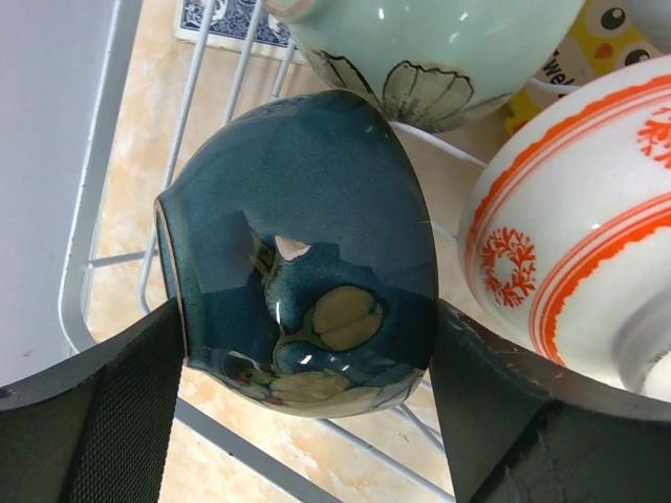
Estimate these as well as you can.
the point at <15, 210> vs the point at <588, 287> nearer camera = point at <588, 287>
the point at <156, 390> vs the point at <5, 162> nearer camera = point at <156, 390>
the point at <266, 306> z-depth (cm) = 12.2
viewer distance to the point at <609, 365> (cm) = 13.0
